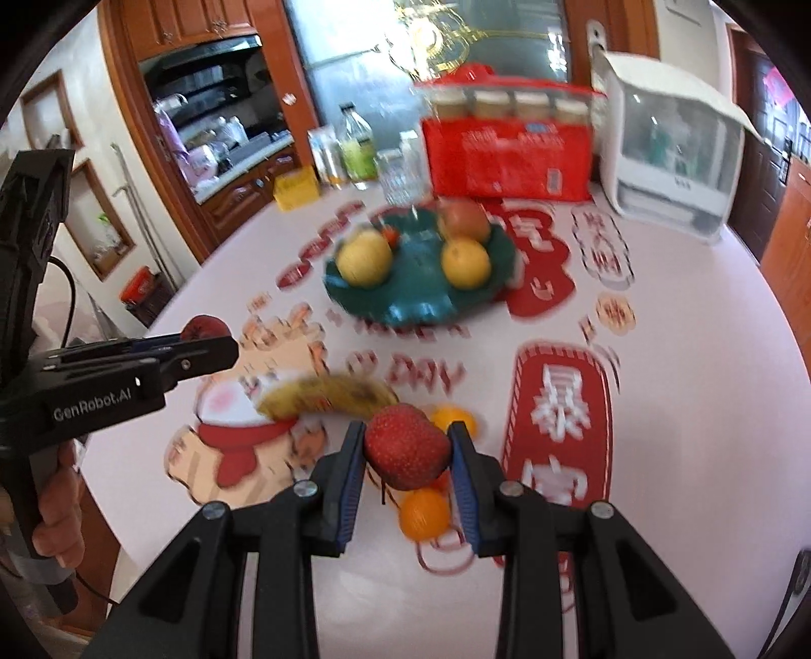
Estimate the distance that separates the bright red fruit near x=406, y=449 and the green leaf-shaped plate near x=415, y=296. Taking depth into account, the bright red fruit near x=406, y=449 and the green leaf-shaped plate near x=415, y=296 are 10.5 inches apart.
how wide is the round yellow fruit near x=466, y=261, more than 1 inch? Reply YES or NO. YES
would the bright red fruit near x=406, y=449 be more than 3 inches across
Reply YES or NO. NO
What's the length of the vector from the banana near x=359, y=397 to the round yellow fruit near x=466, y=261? The round yellow fruit near x=466, y=261 lies at a distance from the banana near x=359, y=397 of about 6.9 inches.
